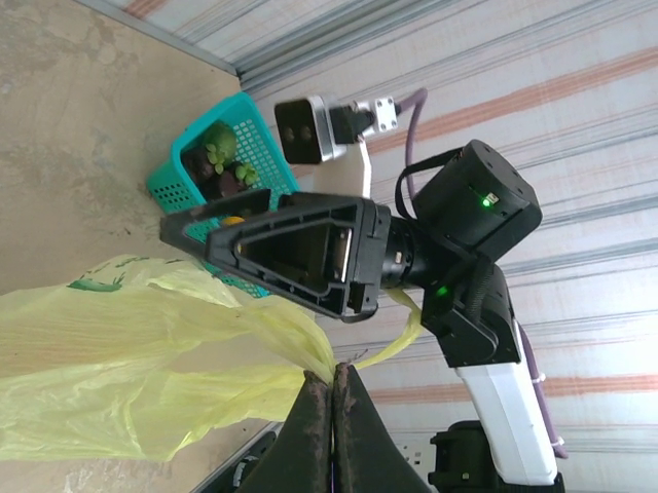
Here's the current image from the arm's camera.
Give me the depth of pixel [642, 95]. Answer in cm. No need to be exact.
The depth is 64 cm.
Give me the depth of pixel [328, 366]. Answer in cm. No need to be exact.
The depth is 9 cm.
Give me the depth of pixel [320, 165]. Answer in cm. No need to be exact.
The depth is 27 cm.
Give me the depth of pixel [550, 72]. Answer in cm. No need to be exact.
The depth is 69 cm.
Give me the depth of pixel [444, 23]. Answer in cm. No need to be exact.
The depth is 75 cm.
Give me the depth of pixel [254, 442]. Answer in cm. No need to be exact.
The depth is 69 cm.
